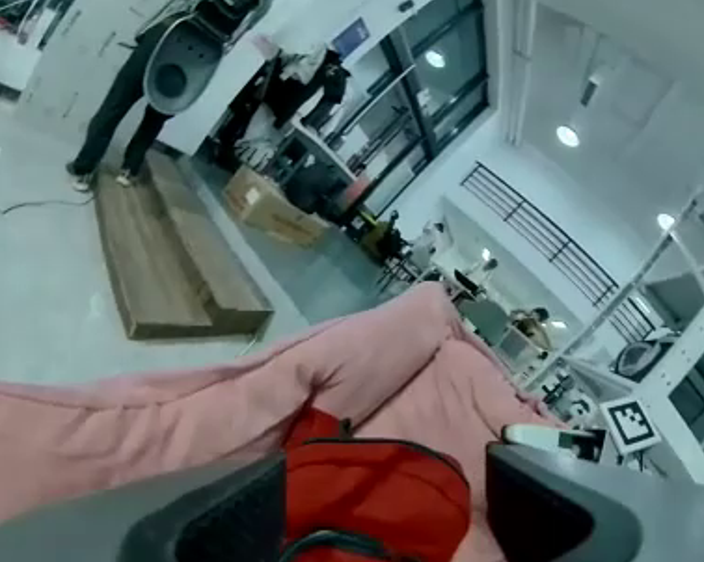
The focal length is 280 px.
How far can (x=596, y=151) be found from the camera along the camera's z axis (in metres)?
4.093

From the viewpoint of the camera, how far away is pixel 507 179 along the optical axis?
5.792 metres

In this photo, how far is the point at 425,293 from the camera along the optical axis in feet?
1.706

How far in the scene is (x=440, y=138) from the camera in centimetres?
551.8

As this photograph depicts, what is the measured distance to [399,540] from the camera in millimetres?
205

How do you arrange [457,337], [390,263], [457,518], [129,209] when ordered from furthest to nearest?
[390,263] → [129,209] → [457,337] → [457,518]

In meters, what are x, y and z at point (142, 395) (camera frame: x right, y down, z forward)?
(-0.214, 0.109, 0.239)

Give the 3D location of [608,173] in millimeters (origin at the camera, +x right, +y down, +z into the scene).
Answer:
(5037, -2326, 4215)

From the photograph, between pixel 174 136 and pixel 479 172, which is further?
pixel 479 172

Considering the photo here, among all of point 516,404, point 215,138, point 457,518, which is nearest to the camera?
point 457,518

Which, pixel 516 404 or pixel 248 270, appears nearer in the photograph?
pixel 516 404

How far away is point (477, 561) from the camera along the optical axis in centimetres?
21.1

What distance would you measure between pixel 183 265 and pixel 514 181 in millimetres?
6699

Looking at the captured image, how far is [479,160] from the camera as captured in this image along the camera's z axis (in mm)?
6107

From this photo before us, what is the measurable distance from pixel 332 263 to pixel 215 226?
1.361 metres

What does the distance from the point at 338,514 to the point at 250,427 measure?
0.501 ft

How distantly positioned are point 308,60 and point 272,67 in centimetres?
34.7

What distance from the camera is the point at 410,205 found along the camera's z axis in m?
5.915

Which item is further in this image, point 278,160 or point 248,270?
point 278,160

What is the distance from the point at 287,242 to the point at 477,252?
16.633 ft

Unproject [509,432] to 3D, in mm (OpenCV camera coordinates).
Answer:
(165, 159, 243)

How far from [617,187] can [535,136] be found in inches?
84.42

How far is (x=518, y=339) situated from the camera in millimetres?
2532
